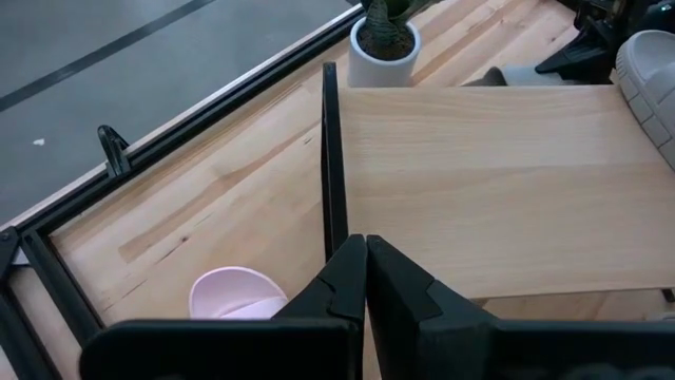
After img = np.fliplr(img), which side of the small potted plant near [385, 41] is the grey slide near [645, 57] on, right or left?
Left

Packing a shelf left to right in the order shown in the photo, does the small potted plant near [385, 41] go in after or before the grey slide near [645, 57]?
Before

